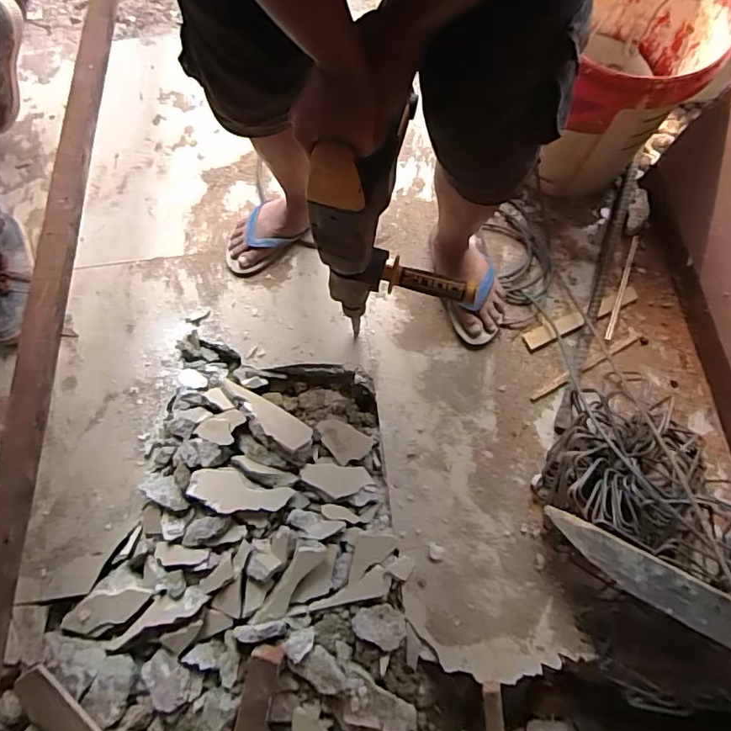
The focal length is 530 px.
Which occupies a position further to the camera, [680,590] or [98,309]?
[98,309]

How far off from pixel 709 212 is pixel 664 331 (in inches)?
9.39

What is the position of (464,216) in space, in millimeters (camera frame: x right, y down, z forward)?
(160, -244, 822)

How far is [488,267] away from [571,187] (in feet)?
0.84

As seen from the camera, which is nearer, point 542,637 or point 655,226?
point 542,637

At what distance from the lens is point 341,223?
57.8 centimetres

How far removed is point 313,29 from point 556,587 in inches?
36.24

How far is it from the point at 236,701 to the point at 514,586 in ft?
1.59

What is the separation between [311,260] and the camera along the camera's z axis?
1.08 m

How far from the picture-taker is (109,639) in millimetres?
935

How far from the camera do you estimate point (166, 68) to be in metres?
1.21

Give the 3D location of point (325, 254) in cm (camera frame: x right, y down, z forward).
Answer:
(-5.3, -15.1, 68.5)

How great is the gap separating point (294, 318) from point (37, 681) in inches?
28.48

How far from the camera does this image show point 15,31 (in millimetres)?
1018

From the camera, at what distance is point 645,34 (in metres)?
0.90

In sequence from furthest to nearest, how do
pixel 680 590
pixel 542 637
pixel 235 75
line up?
pixel 542 637, pixel 680 590, pixel 235 75

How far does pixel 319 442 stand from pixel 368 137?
2.146ft

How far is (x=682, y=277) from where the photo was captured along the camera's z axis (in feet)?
3.26

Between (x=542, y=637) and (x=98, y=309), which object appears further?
(x=98, y=309)

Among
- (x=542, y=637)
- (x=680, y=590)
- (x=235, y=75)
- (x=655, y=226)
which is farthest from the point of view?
(x=655, y=226)

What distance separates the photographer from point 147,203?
1.13m

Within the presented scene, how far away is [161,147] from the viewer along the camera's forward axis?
115.8cm

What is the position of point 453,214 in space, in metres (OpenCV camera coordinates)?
(0.142, -0.248, 0.819)
